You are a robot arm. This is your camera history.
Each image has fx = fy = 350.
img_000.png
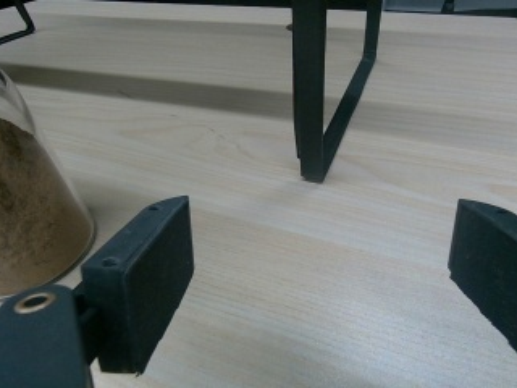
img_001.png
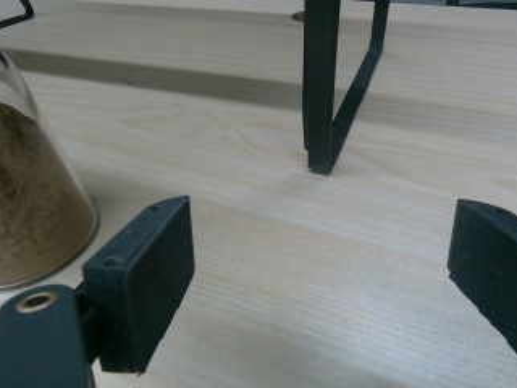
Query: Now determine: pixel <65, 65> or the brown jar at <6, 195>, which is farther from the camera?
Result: pixel <65, 65>
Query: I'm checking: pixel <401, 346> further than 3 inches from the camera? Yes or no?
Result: no
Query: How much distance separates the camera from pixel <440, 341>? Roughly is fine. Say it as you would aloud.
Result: two inches
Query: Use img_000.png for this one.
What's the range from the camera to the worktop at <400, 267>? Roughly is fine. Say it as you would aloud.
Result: three inches
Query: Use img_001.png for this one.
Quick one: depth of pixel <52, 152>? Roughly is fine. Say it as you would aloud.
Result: three inches
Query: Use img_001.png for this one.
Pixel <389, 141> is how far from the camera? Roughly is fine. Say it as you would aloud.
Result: four inches
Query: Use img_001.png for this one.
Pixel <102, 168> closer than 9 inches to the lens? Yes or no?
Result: yes
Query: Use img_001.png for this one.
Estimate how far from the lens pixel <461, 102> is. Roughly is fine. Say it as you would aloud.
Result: five inches
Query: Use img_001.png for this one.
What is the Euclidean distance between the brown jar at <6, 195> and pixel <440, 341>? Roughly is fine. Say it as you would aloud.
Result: three inches
